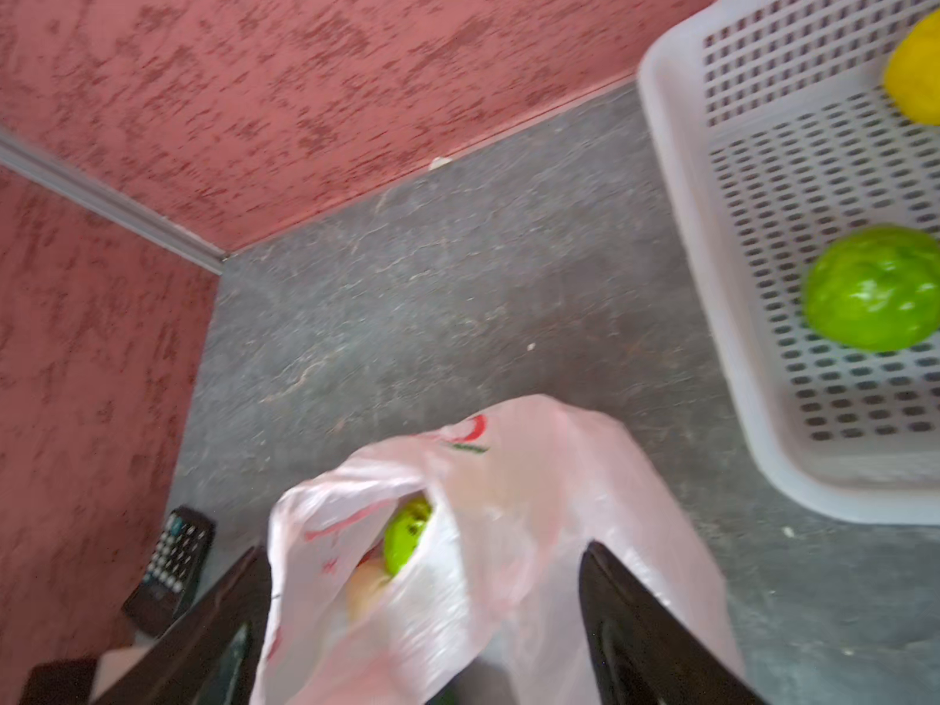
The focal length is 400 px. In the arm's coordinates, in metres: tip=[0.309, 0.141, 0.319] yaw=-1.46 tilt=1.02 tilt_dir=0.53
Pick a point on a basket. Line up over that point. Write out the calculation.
Basket: pixel (673, 183)
Where the gripper would land: (622, 542)
Gap right in the picture ≈ 0.096 m
Gap up in the picture ≈ 0.220 m
Picture right, in the arm's axes = (cos(yaw), sin(yaw)) = (cos(-1.46), sin(-1.46)) = (0.111, -0.994)
Picture up, in the arm's axes = (-sin(yaw), cos(yaw)) = (0.994, 0.111)
Move = gap right * picture right + gap up * picture up = 0.096 * (0.111, -0.994) + 0.220 * (0.994, 0.111) = (0.229, -0.071) m
New position = tip + move = (0.309, 0.141) + (0.229, -0.071) = (0.538, 0.070) m
Length of the move = sqrt(0.229^2 + (-0.071)^2) = 0.240 m
Lined up already (within 0.02 m)? 0.240 >= 0.02, so no
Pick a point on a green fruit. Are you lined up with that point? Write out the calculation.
Green fruit: pixel (880, 286)
Where the gripper would land: (622, 542)
Gap right in the picture ≈ 0.177 m
Gap up in the picture ≈ 0.128 m
Picture right, in the arm's axes = (cos(yaw), sin(yaw)) = (cos(-1.46), sin(-1.46)) = (0.111, -0.994)
Picture up, in the arm's axes = (-sin(yaw), cos(yaw)) = (0.994, 0.111)
Move = gap right * picture right + gap up * picture up = 0.177 * (0.111, -0.994) + 0.128 * (0.994, 0.111) = (0.147, -0.162) m
New position = tip + move = (0.309, 0.141) + (0.147, -0.162) = (0.456, -0.021) m
Length of the move = sqrt(0.147^2 + (-0.162)^2) = 0.219 m
Lined up (within 0.02 m)? 0.219 >= 0.02, so no
